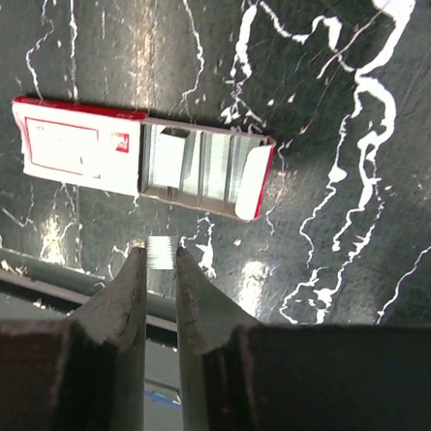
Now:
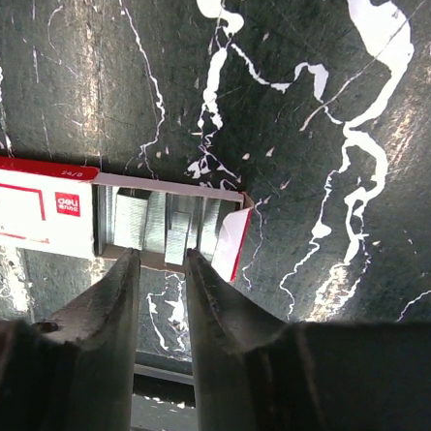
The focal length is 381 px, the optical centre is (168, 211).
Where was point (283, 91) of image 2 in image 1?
[302, 42]
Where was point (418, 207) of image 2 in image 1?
[426, 152]
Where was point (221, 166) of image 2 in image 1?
[249, 111]
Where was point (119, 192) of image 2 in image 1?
[162, 131]
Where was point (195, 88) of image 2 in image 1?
[229, 41]
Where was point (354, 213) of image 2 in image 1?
[366, 157]
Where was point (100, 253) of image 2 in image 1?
[142, 191]
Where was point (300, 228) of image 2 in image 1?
[318, 172]
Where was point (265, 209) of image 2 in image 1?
[287, 153]
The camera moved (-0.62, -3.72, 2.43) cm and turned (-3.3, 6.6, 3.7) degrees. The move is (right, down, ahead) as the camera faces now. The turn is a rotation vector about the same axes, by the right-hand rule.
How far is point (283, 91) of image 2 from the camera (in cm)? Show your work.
Same point in image 1: (302, 42)
Lens distortion: small
With the camera's turn undone = (302, 42) rotated by (3.3, -6.6, -3.7) degrees = (246, 14)
Parallax in y = 14 - 91 = -77 px
Pixels from centre = 14 - 211 = -197 px
Depth = (focal length * move down - pixels from centre * move ahead) / parallax = (381 * (-3.72) - (-197) * 2.43) / (-77) = (-1417.32 - (-478.71)) / (-77) = -938.61 / (-77) = 12.2 cm
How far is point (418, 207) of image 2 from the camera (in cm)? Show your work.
Same point in image 1: (426, 152)
Lens distortion: small
With the camera's turn undone = (426, 152) rotated by (3.3, -6.6, -3.7) degrees = (364, 120)
Parallax in y = 120 - 207 = -87 px
Pixels from centre = 120 - 211 = -91 px
Depth = (focal length * move down - pixels from centre * move ahead) / parallax = (381 * (-3.72) - (-91) * 2.43) / (-87) = (-1417.32 - (-221.13)) / (-87) = -1196.19 / (-87) = 13.7 cm
